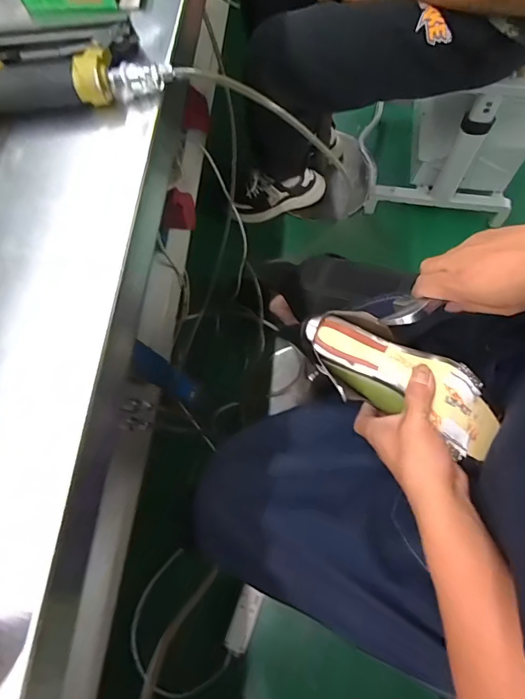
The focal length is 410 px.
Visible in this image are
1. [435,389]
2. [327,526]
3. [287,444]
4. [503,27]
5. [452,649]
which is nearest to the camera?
[452,649]

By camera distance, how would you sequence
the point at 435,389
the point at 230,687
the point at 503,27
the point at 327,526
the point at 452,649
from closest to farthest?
the point at 452,649, the point at 435,389, the point at 327,526, the point at 503,27, the point at 230,687

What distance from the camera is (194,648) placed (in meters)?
0.949

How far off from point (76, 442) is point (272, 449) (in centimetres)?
23.6

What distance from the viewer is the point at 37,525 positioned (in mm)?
299

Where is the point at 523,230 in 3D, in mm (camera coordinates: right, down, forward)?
(226, -103, 328)

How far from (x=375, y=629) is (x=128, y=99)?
1.918ft

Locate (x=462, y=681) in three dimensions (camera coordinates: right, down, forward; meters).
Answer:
(0.143, 0.233, 0.300)

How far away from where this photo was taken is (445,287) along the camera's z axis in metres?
0.355

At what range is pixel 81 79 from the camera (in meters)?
0.380

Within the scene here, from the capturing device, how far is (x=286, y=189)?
1098mm

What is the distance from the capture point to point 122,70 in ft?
1.260

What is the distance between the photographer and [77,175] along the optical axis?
1.285 ft

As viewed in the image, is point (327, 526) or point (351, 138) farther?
point (351, 138)

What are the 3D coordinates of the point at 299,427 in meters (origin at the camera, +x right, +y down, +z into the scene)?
(0.048, 0.094, 0.511)

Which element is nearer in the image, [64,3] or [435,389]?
[435,389]

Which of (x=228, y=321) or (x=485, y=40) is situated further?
(x=228, y=321)

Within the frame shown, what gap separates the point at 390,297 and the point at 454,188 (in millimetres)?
711

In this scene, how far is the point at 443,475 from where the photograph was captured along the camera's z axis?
1.179ft

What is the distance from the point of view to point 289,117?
1.478 feet

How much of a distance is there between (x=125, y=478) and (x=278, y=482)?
1.304 ft

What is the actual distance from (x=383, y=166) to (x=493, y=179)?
15.51 inches

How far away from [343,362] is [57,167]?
0.346m
